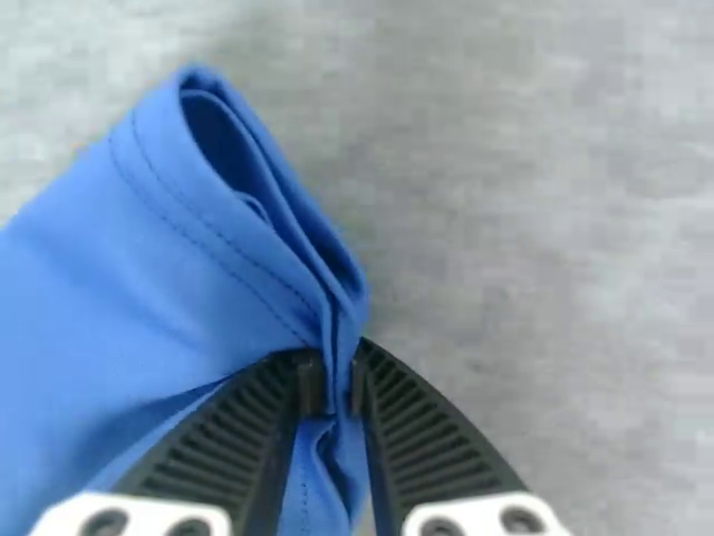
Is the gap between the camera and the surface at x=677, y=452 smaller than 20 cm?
yes
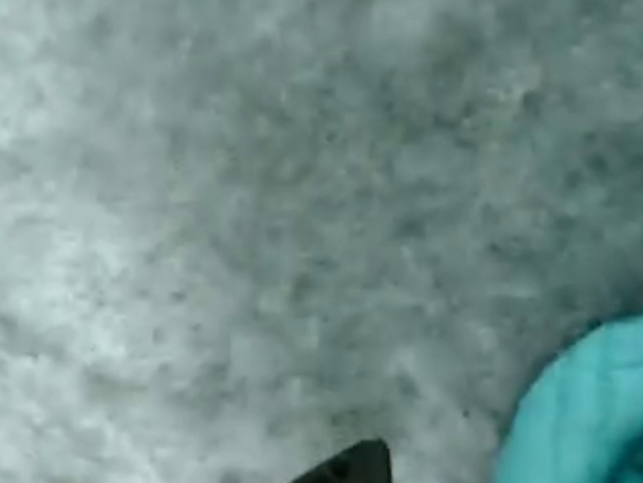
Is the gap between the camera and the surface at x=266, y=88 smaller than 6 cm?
no
